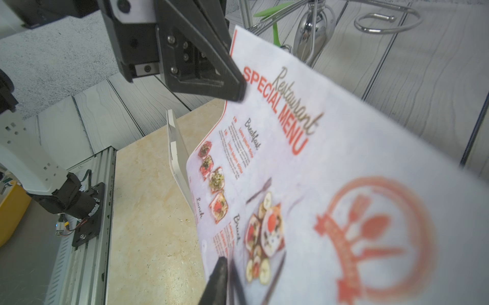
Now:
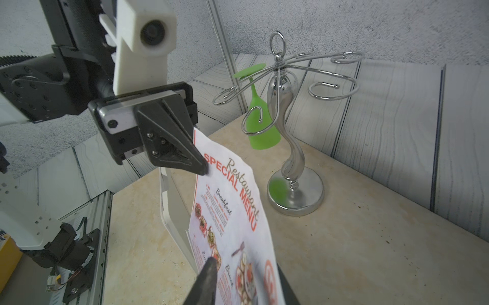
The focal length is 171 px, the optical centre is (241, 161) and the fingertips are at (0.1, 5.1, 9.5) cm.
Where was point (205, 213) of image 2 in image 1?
[216, 151]
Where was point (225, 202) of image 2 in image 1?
[254, 135]
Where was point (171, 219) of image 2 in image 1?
[180, 170]
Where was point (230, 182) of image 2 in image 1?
[270, 104]
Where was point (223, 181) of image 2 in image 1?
[260, 106]
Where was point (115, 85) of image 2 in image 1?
out of view
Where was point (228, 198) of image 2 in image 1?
[261, 127]
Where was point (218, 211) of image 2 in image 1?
[241, 147]
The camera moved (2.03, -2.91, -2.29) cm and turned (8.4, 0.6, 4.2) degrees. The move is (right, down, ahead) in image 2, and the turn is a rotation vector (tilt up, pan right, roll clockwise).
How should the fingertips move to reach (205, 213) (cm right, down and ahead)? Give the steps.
Same point in image 1: (216, 151)
Lens distortion: small, but non-square pixels can throw off triangulation
Estimated depth ~ 16.3 cm
Right of the camera ~ -3.4 cm
Down from the camera ~ 4.5 cm
Offset = (right, down, depth) - fingertips = (-3.4, 4.5, 16.3) - (0.1, 5.1, 9.5) = (-3.5, -0.6, 6.8) cm
Is that point where the fingertips would close? no
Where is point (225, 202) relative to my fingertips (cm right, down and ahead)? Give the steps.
Same point in image 1: (254, 135)
Lens distortion: small, but non-square pixels can throw off triangulation
Estimated depth ~ 13.0 cm
Right of the camera ~ -1.2 cm
Down from the camera ~ 2.9 cm
Offset = (right, down, depth) - fingertips = (-1.2, 2.9, 13.0) - (0.1, 5.1, 9.5) = (-1.3, -2.2, 3.5) cm
Is that point where the fingertips would close? no
